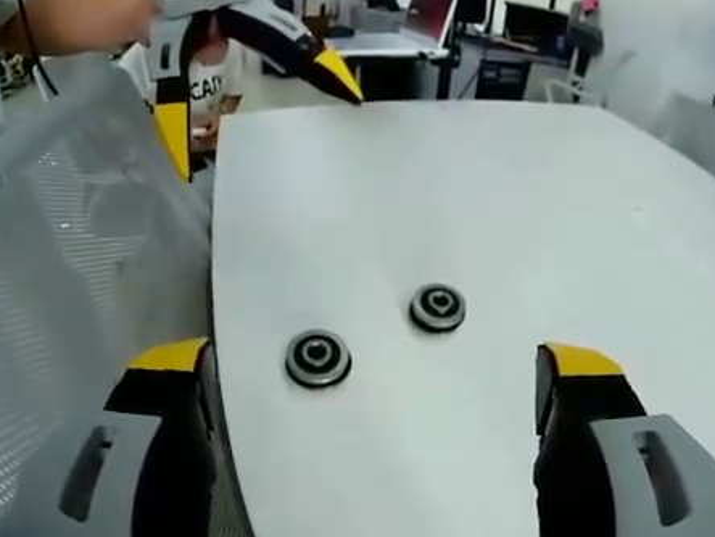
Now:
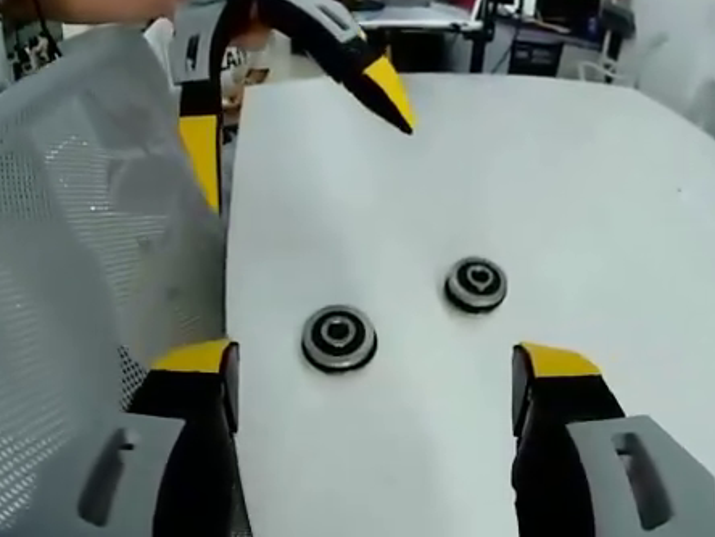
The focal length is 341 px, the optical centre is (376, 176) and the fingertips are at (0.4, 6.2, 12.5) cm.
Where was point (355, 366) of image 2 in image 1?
[333, 383]
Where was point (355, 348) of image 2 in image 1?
[332, 366]
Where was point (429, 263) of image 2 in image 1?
[396, 285]
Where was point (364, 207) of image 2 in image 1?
[334, 230]
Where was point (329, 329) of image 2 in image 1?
[309, 351]
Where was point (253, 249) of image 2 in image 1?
[235, 275]
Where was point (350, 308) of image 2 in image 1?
[326, 332]
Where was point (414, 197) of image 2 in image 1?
[382, 224]
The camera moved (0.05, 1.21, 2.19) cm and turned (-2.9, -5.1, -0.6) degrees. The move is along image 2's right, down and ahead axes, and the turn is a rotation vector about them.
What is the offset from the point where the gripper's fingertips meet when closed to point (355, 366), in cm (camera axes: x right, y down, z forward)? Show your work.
In image 1: (333, 383)
Lens distortion: too large to triangulate
Depth ~ 16.9 cm
Right of the camera ~ -1.2 cm
Down from the camera ~ 10.6 cm
From the fingertips = (right, down, depth) - fingertips = (-1.2, 10.6, 16.9) - (0.4, 6.2, 12.5) = (-1.6, 4.4, 4.4) cm
Would the fingertips close on that exact spot? no
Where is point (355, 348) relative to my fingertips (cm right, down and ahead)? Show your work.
In image 1: (332, 366)
Lens distortion: too large to triangulate
Depth ~ 17.2 cm
Right of the camera ~ -1.2 cm
Down from the camera ~ 9.5 cm
From the fingertips = (right, down, depth) - fingertips = (-1.2, 9.5, 17.2) - (0.4, 6.2, 12.5) = (-1.6, 3.3, 4.7) cm
Would the fingertips close on that exact spot? no
